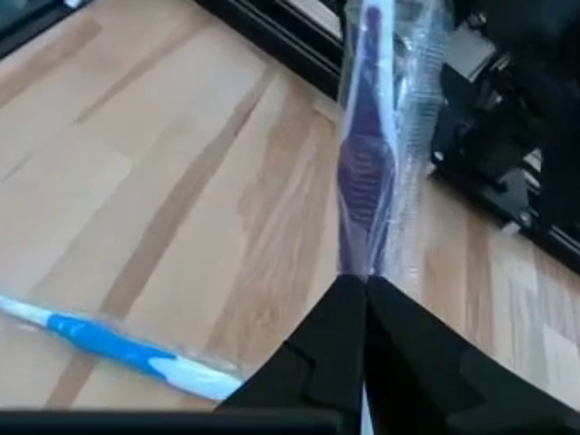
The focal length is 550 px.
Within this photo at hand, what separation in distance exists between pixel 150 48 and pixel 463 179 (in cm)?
30.2

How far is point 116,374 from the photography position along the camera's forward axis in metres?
0.262

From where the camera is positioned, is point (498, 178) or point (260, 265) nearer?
point (260, 265)

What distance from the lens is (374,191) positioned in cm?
11.1

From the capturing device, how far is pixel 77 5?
40.0 centimetres

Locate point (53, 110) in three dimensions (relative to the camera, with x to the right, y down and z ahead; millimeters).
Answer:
(-141, -64, 334)

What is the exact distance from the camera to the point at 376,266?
0.110 metres

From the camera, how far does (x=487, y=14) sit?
116 millimetres

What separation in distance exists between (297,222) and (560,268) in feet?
1.056

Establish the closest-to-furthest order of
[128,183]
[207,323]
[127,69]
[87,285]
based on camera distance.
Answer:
[87,285], [207,323], [128,183], [127,69]

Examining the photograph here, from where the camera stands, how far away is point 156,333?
28.5cm

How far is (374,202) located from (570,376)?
431 mm

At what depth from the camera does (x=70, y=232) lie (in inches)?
11.49

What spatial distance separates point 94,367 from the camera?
0.848 ft

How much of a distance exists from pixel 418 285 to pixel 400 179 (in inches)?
12.69

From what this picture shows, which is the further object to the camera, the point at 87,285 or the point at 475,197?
the point at 475,197

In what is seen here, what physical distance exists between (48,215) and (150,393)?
0.106 metres

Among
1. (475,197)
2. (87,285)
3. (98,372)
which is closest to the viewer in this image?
(98,372)

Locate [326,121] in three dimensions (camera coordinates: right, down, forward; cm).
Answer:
(3.3, -8.4, 48.4)

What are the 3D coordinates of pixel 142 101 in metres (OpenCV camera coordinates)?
(-0.100, -0.079, 0.378)

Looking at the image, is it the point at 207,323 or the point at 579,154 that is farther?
the point at 207,323

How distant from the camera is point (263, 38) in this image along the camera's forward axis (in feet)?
1.620

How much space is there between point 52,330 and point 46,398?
1.18 inches
